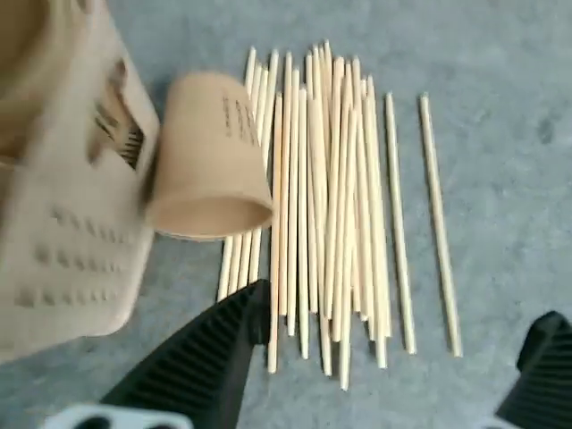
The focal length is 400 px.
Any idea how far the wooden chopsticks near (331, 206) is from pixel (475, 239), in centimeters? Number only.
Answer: 10.8
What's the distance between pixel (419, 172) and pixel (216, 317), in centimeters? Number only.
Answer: 23.1
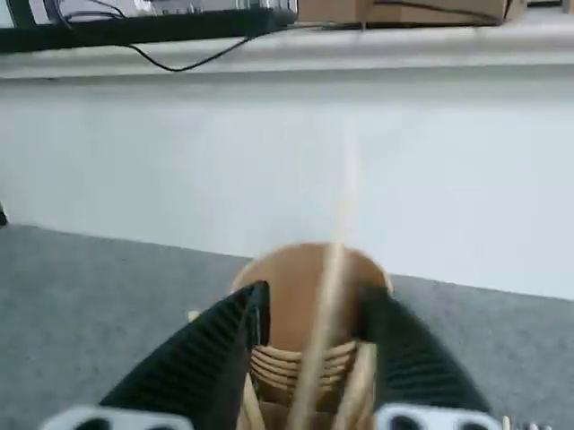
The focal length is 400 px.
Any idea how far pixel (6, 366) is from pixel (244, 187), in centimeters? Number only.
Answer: 29.3
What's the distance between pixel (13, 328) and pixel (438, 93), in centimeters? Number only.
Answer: 48.7
